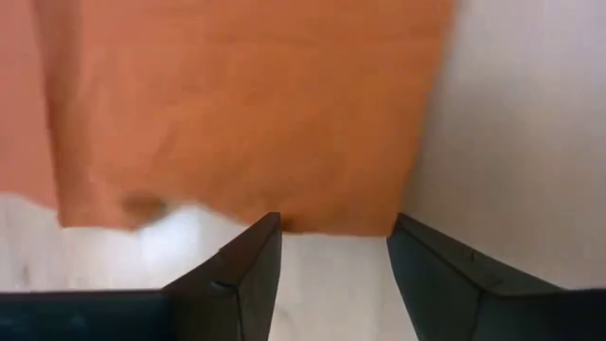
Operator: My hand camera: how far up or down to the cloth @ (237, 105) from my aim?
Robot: A correction of 1.4 inches up.
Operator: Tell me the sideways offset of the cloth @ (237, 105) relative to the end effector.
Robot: 1.6 inches left to line up with the cloth @ (237, 105).
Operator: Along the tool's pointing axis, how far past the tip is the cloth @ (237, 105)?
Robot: 1.5 inches from the fingertips.
